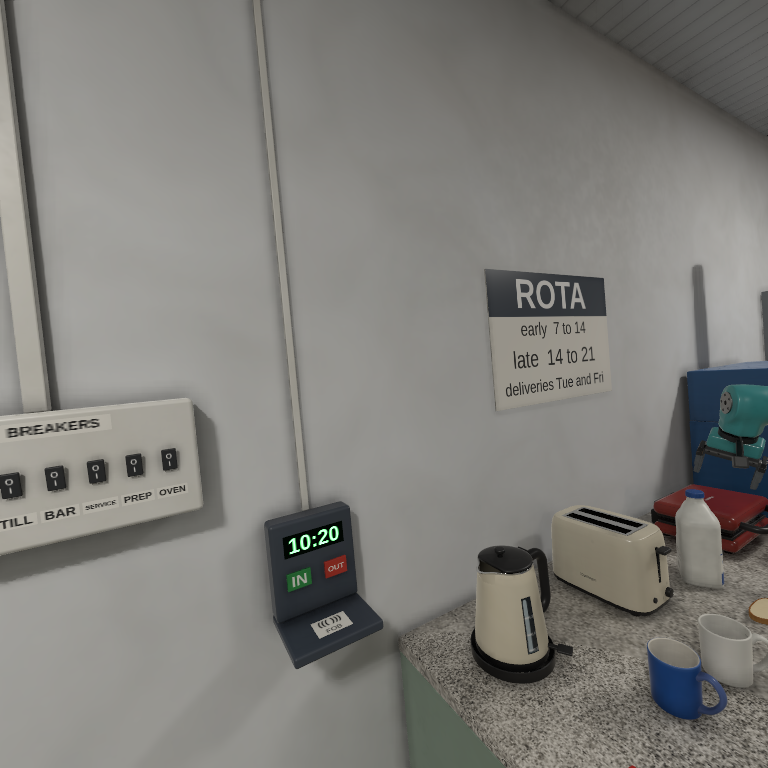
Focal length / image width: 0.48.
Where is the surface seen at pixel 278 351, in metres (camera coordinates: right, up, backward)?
(-0.226, 0.070, -0.819)

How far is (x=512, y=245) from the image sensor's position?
3.883 feet

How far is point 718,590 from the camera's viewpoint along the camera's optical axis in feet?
3.323

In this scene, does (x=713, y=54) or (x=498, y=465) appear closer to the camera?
(x=498, y=465)

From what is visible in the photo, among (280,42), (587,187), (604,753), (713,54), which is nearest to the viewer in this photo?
(604,753)

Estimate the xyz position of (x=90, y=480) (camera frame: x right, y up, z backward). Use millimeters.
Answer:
(-457, -150, -595)

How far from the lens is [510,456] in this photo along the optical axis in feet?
3.813

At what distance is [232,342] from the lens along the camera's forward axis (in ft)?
2.539

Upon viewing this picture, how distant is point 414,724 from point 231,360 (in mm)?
952

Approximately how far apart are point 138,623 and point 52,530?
24.4cm

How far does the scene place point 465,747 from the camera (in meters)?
0.744

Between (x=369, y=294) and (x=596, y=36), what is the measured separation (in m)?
1.450

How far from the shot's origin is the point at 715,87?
1.808 metres

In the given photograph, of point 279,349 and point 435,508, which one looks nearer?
point 279,349

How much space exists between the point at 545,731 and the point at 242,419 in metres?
0.794

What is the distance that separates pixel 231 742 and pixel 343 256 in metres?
1.042

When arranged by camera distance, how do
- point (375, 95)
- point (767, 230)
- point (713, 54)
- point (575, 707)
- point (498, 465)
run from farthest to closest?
point (767, 230) → point (713, 54) → point (498, 465) → point (375, 95) → point (575, 707)

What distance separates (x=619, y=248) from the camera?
1479 millimetres

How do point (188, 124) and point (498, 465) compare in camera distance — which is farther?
point (498, 465)

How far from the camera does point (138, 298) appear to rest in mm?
695

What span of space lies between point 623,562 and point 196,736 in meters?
1.003

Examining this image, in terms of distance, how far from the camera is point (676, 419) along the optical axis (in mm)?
1677

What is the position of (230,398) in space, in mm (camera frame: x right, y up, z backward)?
(-309, -29, -770)
